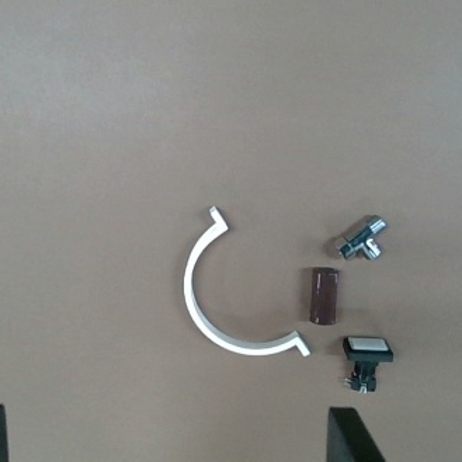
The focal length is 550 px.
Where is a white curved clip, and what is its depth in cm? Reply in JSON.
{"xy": [288, 341], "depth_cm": 61.9}
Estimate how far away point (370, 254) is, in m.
0.60
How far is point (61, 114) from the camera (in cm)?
61.5
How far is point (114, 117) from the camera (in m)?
0.61
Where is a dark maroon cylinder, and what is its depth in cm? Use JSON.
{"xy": [323, 306], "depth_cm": 60.8}
